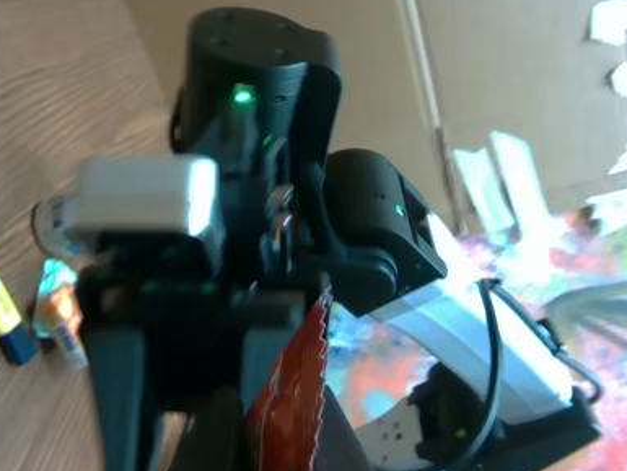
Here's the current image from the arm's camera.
Of the point at x=51, y=242 and the point at x=165, y=131, the one in front from the camera's view is the point at x=51, y=242.
The point at x=422, y=460 lies at roughly 44 centimeters from the camera.
The segment joining the point at x=114, y=395 and the point at x=165, y=131 has a length of 76 centimeters.
In this image, the depth of the point at x=531, y=308 is roughly 108 centimeters.
Comparing the point at x=114, y=395 with the point at x=204, y=465, the nearer to the camera is the point at x=204, y=465.
